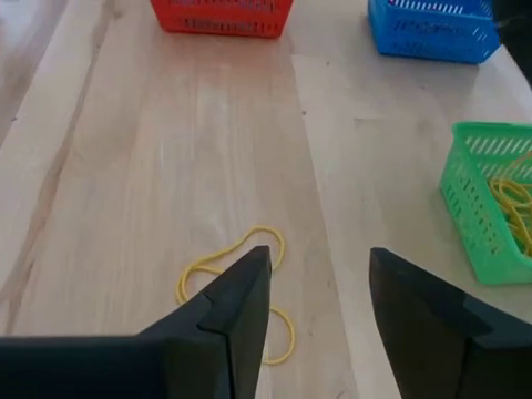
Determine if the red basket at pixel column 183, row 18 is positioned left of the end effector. Yes.
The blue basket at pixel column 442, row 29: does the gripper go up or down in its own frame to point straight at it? Up.
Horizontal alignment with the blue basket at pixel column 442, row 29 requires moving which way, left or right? Right.
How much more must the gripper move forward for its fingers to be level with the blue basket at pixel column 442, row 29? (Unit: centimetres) 30.7 cm.
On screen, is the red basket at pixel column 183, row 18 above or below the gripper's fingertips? Above.
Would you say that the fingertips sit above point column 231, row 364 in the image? Yes.
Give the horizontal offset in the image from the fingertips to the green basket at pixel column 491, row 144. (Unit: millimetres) Right 143 mm.
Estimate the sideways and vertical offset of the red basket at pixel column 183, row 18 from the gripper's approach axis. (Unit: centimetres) Left 11.4 cm and up 10.2 cm.
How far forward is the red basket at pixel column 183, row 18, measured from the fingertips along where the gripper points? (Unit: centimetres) 30.1 cm.
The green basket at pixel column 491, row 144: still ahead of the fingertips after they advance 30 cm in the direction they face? No.
